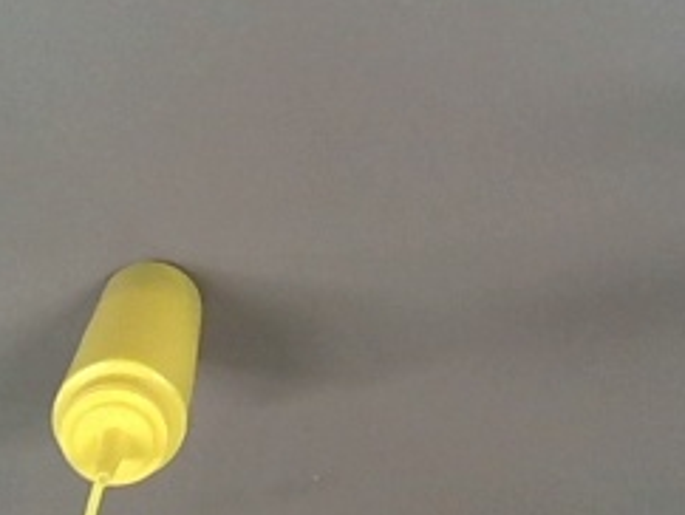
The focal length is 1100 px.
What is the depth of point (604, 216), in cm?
52.3
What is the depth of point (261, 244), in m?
0.52
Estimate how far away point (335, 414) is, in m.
0.55
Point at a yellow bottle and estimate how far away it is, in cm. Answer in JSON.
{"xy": [123, 400], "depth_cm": 37.7}
